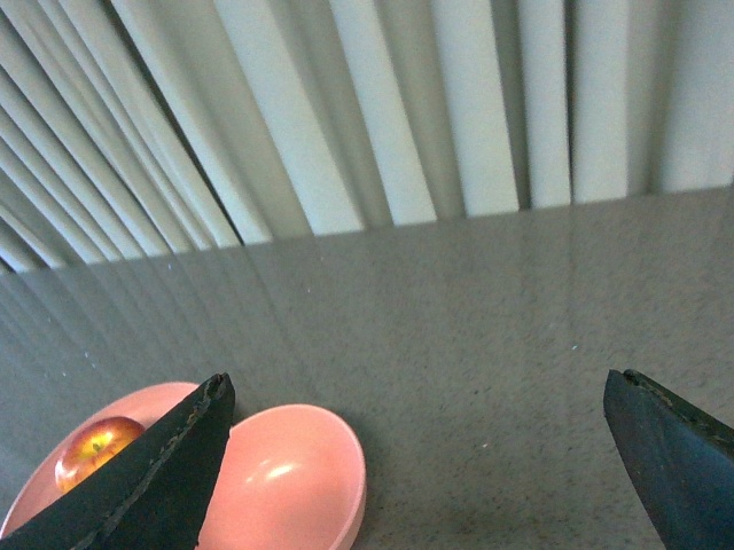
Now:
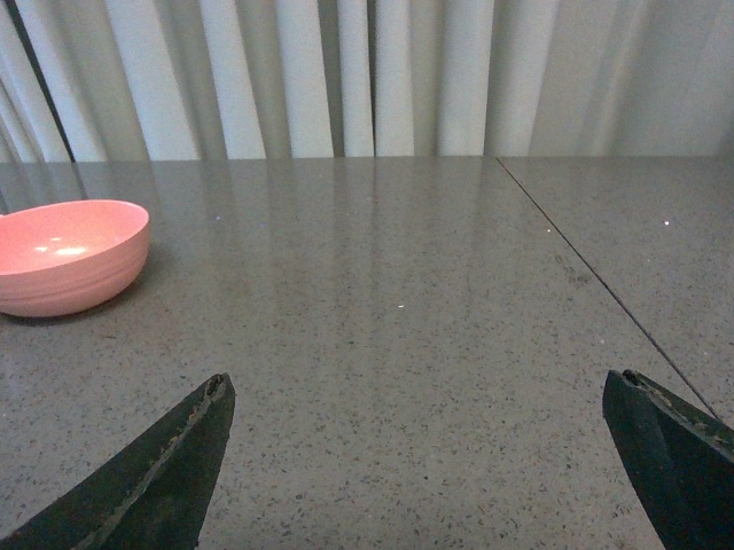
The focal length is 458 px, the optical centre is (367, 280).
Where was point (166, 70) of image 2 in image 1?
[321, 146]
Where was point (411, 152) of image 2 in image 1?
[623, 193]
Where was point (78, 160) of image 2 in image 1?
[247, 243]
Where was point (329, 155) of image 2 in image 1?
[513, 208]
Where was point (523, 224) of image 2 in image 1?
out of view
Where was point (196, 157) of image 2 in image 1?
[360, 227]
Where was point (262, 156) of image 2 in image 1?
[432, 218]
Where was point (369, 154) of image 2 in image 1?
[565, 201]
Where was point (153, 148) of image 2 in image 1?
[314, 222]
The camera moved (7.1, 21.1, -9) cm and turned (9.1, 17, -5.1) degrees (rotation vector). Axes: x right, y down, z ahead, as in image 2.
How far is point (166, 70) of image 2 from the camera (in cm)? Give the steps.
Match in image 1: (321, 146)
Lens distortion: small
Without the rotation = (321, 146) rotated by (-9.1, -17, 5.1) degrees = (189, 206)
Shift in y = 206 - 70 = 136 px
Pixels from centre = 206 - 280 = -74 px
Depth = (focal length × move down - pixels from centre × move ahead) / shift = (458 × 21.1 - (-74) × (-9)) / 136 = (9663.8 - 666) / 136 = 8997.8 / 136 = 66.2 cm
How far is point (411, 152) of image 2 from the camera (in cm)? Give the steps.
Match in image 1: (623, 193)
Lens distortion: small
Without the rotation = (623, 193) rotated by (-9.1, -17, 5.1) degrees = (467, 287)
Shift in y = 287 - 152 = 135 px
Pixels from centre = 287 - 280 = 7 px
Depth = (focal length × move down - pixels from centre × move ahead) / shift = (458 × 21.1 - 7 × (-9)) / 135 = (9663.8 - (-63)) / 135 = 9726.8 / 135 = 72.1 cm
